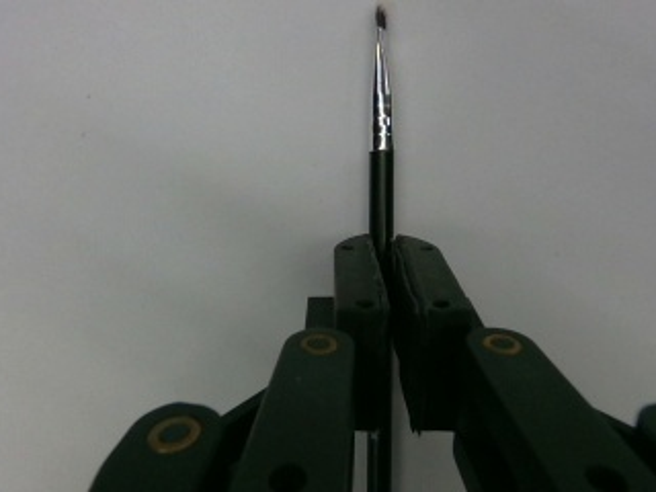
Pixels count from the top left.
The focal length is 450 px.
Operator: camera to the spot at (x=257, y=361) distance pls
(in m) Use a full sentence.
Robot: The z-distance from the camera to the spot at (x=257, y=361) is 0.112 meters.
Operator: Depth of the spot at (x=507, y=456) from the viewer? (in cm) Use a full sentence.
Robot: The depth of the spot at (x=507, y=456) is 5.3 centimeters.
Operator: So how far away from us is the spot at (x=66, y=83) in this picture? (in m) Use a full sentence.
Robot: The camera is separated from the spot at (x=66, y=83) by 0.115 meters.
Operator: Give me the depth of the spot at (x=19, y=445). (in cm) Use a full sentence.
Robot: Looking through the camera, the spot at (x=19, y=445) is about 11.5 centimeters away.
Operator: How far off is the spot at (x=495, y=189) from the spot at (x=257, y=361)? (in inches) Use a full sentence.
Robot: As the crow flies, the spot at (x=257, y=361) to the spot at (x=495, y=189) is 2.9 inches.
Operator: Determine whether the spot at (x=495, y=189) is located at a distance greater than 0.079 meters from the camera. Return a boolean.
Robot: True
